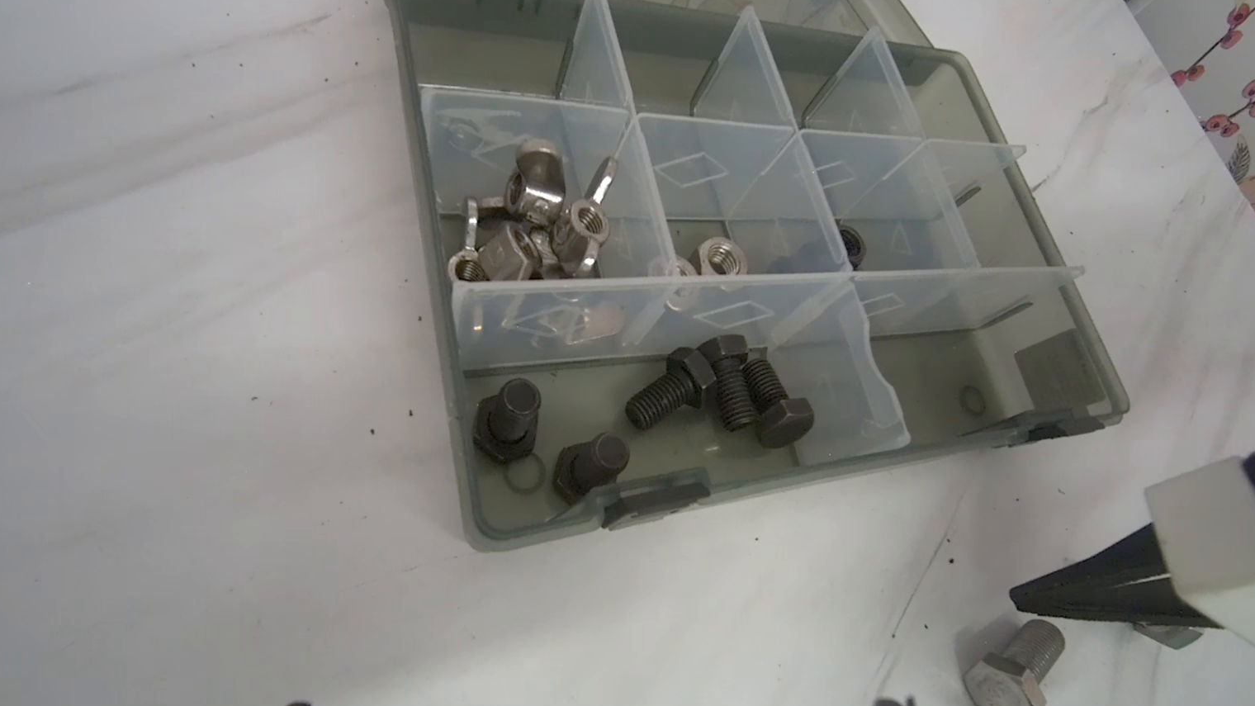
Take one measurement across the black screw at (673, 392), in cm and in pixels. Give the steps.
Actual span ~ 3.5 cm
Edge pixels: (641, 429), (704, 358)
Span in pixels = sqrt((704 - 641)**2 + (429 - 358)**2) = 95 px
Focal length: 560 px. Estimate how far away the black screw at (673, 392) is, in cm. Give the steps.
Depth = focal length * actual span / span in pixels = 560 * 3.5 / 95 = 20.6 cm
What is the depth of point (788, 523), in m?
0.234
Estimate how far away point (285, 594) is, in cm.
17.1
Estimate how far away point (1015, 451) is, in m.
0.290
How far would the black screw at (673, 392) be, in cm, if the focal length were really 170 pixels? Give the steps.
Depth = focal length * actual span / span in pixels = 170 * 3.5 / 95 = 6.3 cm
